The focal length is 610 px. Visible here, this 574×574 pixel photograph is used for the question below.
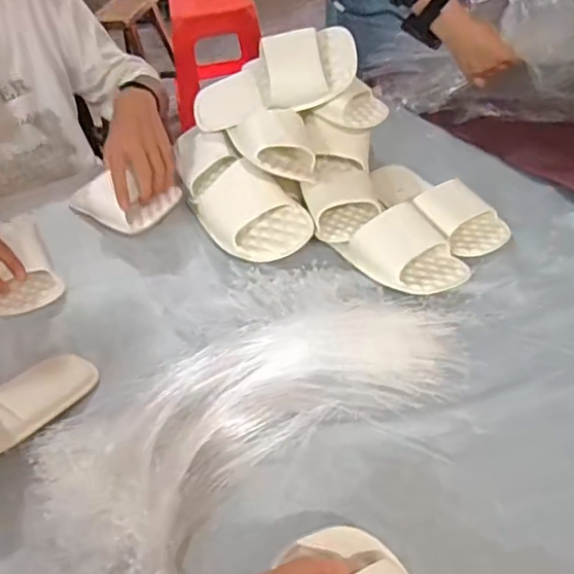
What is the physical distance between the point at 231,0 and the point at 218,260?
1.74 metres

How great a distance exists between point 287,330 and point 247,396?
0.286 ft

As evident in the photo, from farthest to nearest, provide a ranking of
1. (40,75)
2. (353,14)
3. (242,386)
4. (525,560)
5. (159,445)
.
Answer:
1. (353,14)
2. (40,75)
3. (242,386)
4. (159,445)
5. (525,560)

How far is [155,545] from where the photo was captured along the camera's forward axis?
48.7 cm

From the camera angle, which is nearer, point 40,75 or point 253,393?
point 253,393

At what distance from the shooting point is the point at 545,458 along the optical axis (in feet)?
1.75

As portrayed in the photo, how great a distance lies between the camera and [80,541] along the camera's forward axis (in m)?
0.50

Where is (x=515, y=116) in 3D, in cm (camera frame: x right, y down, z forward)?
(38.6, -28.7, 102.8)

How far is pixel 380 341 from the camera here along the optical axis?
63.6cm

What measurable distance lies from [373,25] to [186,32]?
1107mm

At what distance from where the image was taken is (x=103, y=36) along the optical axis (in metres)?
1.05

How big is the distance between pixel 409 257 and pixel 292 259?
14.5cm

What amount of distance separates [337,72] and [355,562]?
610 millimetres

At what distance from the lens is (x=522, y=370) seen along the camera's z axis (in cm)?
61.2

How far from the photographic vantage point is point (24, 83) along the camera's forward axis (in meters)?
1.03

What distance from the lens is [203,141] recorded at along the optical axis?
34.28 inches

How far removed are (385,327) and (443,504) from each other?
0.19 meters

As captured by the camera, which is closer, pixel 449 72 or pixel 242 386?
pixel 242 386

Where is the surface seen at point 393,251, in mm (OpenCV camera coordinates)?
(128, -43, 730)

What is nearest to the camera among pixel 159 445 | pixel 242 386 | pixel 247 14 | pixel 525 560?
pixel 525 560

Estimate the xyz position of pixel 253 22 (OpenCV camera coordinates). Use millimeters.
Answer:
(-122, -963, 2216)

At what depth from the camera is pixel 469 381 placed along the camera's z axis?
602 mm

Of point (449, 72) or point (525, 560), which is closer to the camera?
point (525, 560)
